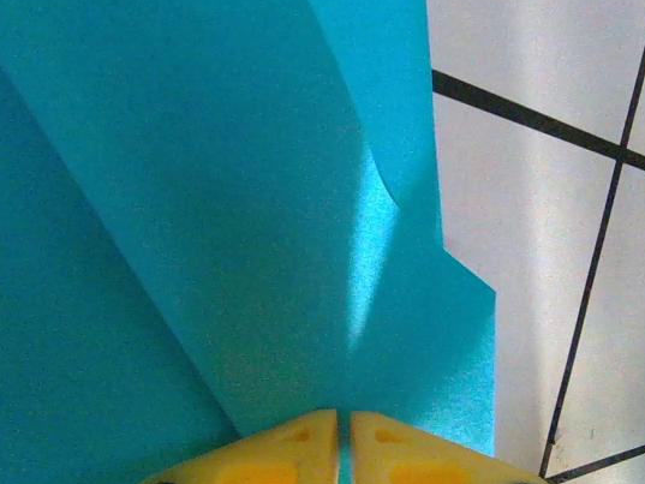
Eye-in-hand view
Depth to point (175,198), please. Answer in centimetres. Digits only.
6.9

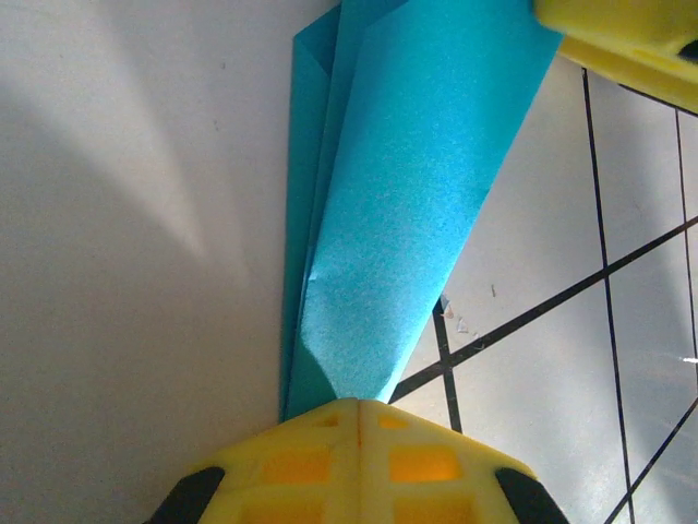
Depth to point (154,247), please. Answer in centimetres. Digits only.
7.2

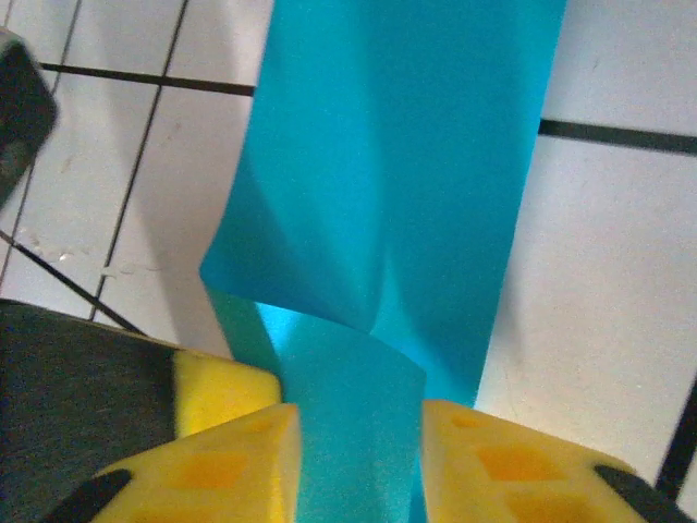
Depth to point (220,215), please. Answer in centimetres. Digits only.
15.2

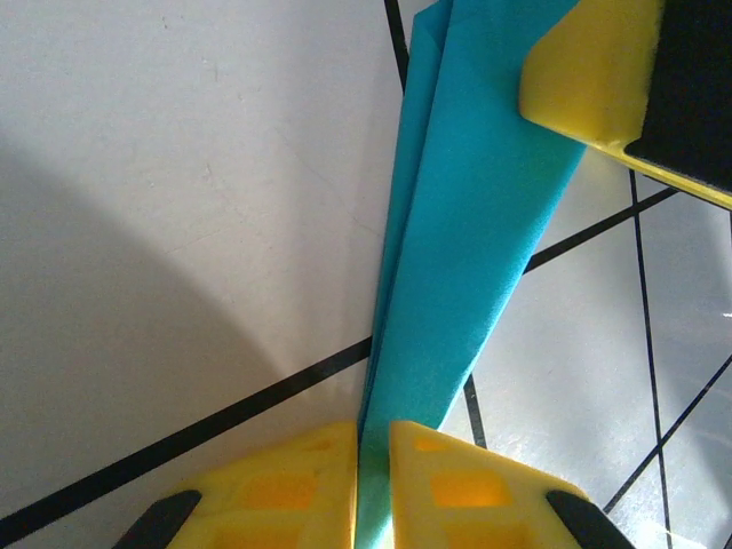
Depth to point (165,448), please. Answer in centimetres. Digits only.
7.3

